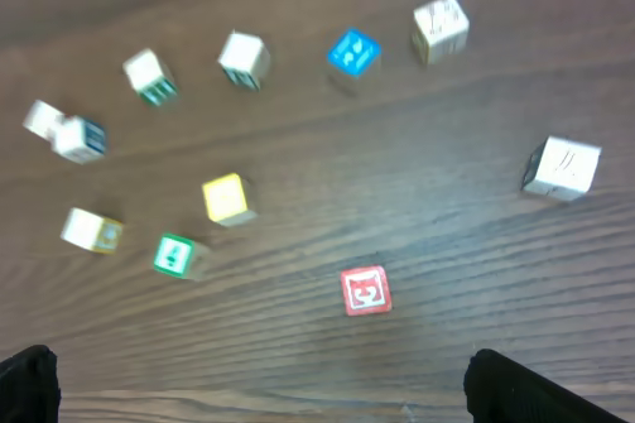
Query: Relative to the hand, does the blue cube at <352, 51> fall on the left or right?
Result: Right
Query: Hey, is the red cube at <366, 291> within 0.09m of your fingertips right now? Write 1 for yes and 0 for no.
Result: 0
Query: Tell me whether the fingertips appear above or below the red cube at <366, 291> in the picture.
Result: Below
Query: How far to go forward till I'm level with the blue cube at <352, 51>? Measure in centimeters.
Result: 26.4cm
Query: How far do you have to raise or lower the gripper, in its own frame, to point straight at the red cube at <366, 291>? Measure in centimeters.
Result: Down 8.6cm
